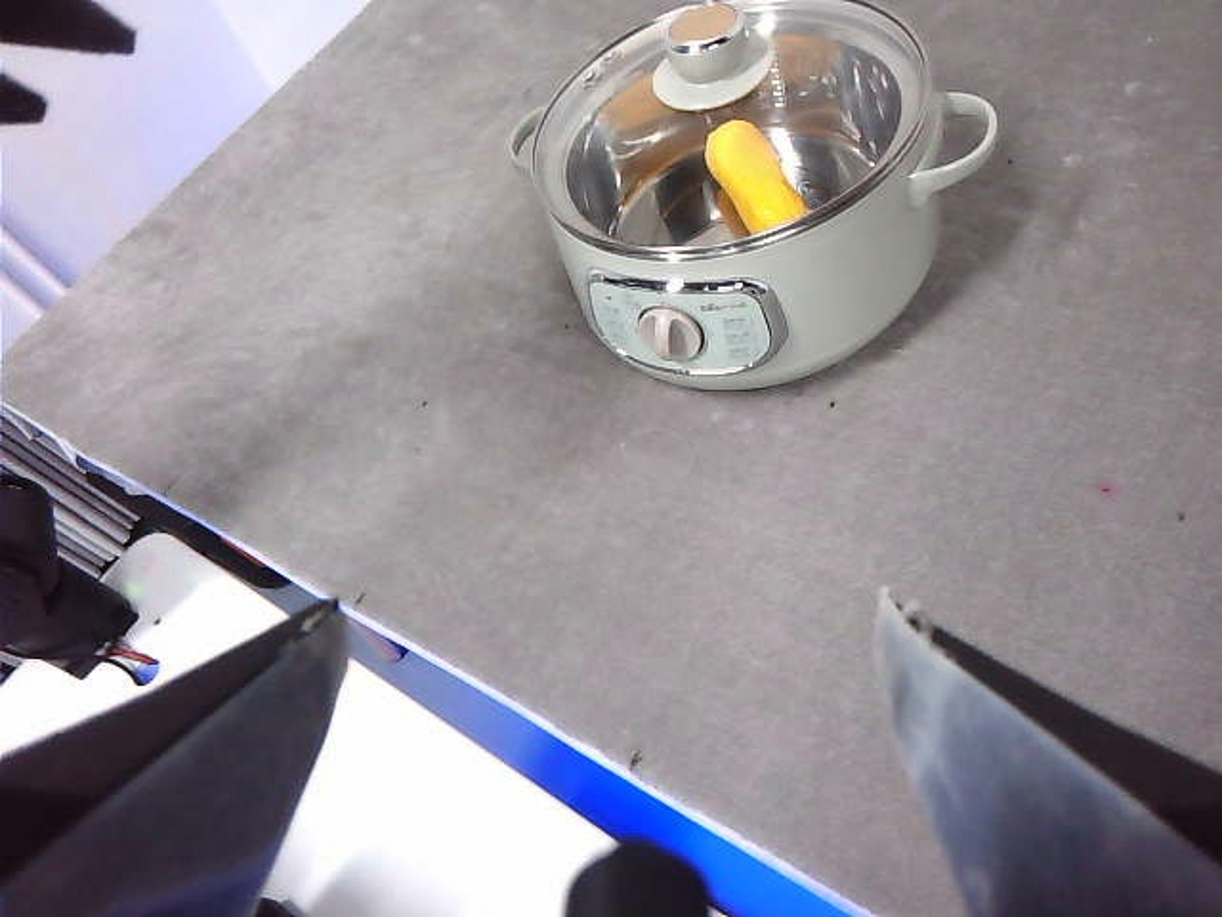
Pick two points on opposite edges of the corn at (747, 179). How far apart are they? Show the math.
Actual span ~ 4.0 cm
Endpoints: (724, 193), (780, 160)
Apparent span = sqrt((780 - 724)**2 + (193 - 160)**2) = 65 px
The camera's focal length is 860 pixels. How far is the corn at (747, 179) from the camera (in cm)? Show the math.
Depth = focal length * actual span / apparent span = 860 * 4.0 / 65 = 52.9 cm
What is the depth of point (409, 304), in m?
0.699
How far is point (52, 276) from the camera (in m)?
1.384
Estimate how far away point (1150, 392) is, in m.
0.483
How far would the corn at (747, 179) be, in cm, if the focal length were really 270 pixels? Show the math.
Depth = focal length * actual span / apparent span = 270 * 4.0 / 65 = 16.6 cm
